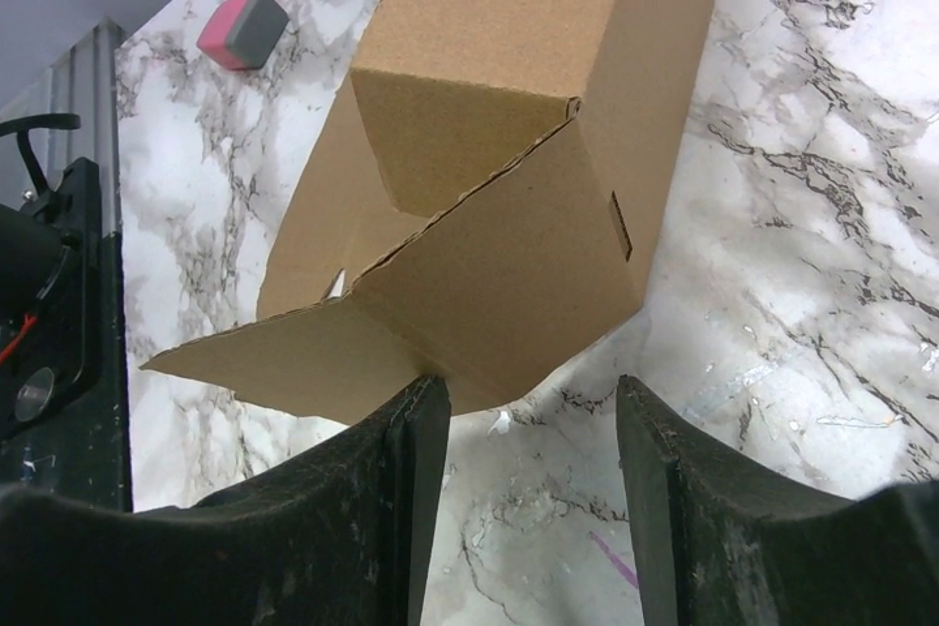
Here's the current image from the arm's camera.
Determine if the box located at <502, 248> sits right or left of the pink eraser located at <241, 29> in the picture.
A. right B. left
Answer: A
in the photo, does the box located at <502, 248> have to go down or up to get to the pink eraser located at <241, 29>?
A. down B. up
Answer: B
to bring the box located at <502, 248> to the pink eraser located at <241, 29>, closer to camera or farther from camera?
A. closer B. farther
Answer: B
